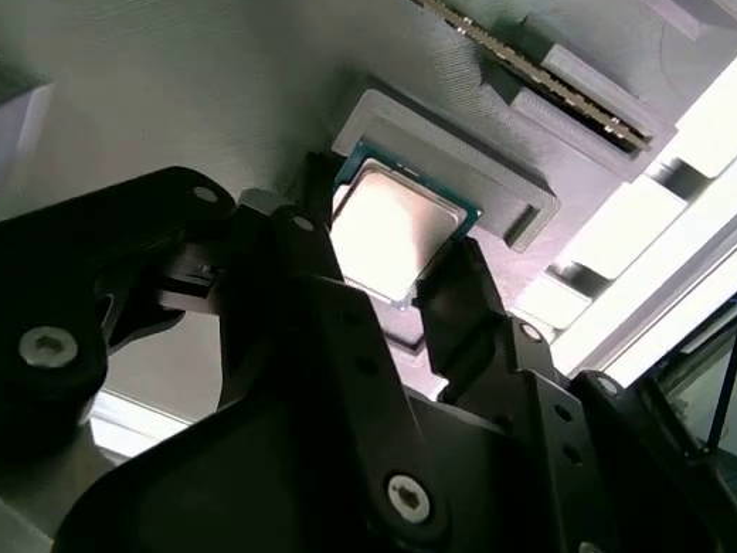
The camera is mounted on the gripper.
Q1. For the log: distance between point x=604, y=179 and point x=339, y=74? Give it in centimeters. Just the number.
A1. 7.6

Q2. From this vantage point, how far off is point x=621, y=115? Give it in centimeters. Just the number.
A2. 12.0

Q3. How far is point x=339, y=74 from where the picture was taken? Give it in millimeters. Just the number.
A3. 135

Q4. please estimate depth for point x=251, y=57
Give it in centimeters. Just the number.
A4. 13.2

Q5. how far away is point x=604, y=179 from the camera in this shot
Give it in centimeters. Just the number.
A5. 15.3

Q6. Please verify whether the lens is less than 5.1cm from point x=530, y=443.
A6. no

